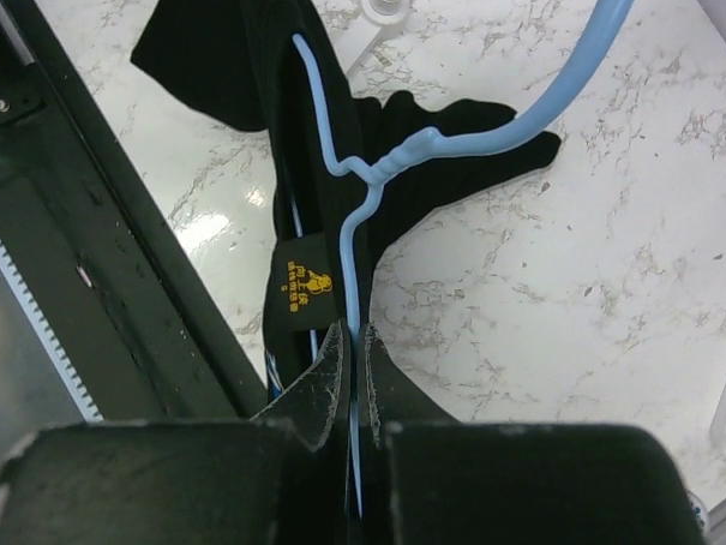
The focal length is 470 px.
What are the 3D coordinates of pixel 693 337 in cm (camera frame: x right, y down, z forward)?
(38.5, 7.6, 54.2)

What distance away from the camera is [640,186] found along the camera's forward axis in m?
0.556

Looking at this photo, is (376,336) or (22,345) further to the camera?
(22,345)

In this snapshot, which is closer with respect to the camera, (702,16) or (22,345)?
(22,345)

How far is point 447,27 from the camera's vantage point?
0.551m

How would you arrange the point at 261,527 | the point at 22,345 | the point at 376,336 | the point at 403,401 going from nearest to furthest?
the point at 261,527 < the point at 403,401 < the point at 376,336 < the point at 22,345

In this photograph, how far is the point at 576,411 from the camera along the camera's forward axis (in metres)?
0.518

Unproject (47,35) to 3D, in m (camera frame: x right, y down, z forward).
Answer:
(-0.343, -0.258, 0.502)

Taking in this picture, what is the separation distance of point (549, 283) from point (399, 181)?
208 millimetres

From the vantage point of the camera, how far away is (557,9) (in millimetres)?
570

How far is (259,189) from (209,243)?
0.079 metres

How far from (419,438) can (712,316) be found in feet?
2.156

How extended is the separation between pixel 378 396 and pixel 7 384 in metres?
0.517

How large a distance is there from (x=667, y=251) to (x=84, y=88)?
2.255 feet

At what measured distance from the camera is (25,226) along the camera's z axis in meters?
0.473

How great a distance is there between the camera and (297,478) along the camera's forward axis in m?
0.041

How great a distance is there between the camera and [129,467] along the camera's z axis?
0.107 ft

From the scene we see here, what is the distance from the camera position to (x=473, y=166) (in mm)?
506

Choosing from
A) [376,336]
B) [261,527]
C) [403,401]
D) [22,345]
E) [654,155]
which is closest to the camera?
[261,527]

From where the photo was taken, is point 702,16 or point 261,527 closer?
point 261,527

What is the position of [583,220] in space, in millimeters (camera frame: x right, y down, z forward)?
(257, -61, 543)

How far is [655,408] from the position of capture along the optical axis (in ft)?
1.732

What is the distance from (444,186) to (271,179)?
0.187 meters
